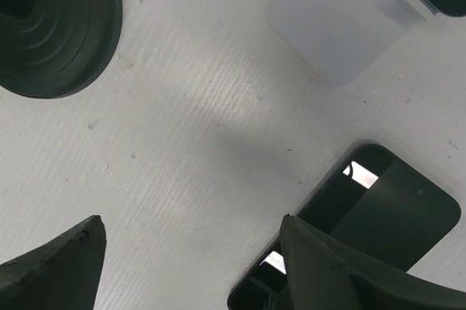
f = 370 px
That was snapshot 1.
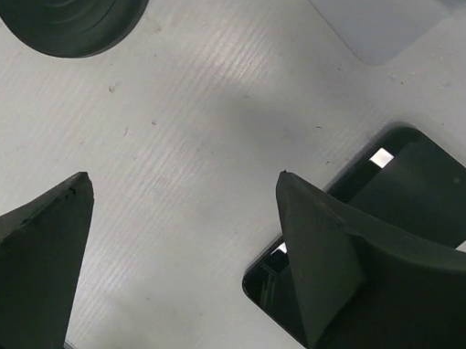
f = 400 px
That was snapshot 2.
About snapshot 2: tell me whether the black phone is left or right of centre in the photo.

Right

